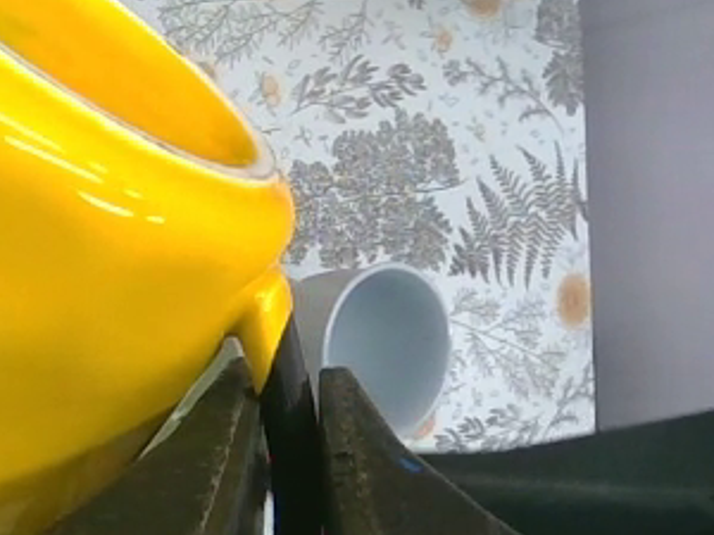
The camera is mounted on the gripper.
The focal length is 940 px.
**Where along the depth axis is the spot at pixel [470, 369], counting from the camera?**
~0.630 meters

**Tell me whether the spot at pixel [462, 15] is closer to the camera than the spot at pixel [129, 67]. Answer yes or no.**
no

**How far off is the spot at pixel [470, 369] from the spot at pixel [462, 15]?**
~0.233 meters

